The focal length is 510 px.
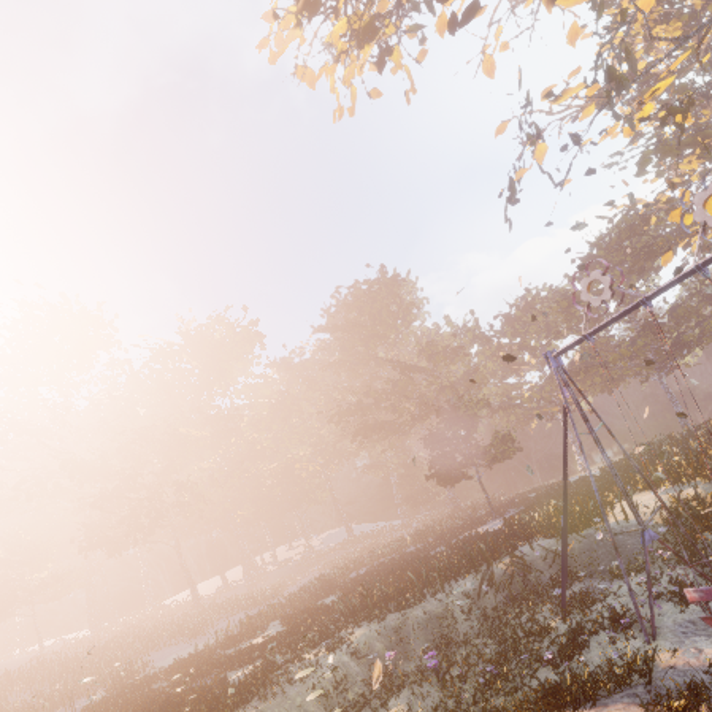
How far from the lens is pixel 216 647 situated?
2589cm

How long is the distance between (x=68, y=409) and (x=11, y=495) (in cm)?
1402

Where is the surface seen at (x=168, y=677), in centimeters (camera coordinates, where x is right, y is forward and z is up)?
(-937, 2343, -1614)

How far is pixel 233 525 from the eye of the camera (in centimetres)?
6251

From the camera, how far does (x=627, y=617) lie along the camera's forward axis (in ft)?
36.2

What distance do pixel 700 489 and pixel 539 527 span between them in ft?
19.0

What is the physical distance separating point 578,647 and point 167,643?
39697 mm

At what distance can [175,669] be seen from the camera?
23.5m

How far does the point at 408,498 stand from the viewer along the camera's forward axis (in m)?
56.8

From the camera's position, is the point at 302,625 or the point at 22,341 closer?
the point at 302,625

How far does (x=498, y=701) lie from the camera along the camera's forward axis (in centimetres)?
958

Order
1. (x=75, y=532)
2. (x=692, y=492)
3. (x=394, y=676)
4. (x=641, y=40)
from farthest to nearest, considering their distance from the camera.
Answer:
(x=75, y=532) → (x=641, y=40) → (x=692, y=492) → (x=394, y=676)

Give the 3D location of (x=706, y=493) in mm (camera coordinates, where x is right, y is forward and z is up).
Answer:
(11010, 15974, -4458)

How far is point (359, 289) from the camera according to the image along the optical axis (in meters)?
55.4

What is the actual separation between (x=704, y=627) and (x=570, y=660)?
2.61m

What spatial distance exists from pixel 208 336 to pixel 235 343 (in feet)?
18.9

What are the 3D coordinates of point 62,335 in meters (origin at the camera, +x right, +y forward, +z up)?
(-34.25, 58.49, 2.02)

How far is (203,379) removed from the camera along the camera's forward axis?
64.0m

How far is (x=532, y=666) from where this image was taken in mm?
10077

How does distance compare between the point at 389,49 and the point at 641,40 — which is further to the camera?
the point at 641,40

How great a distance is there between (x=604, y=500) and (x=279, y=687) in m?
15.1

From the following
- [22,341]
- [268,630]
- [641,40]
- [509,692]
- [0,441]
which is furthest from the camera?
[22,341]

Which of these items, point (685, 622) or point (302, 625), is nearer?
point (685, 622)
